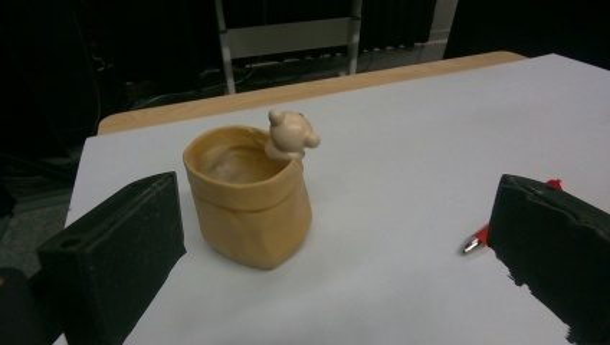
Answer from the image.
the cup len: 10.8 centimeters
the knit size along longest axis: no knit in this image
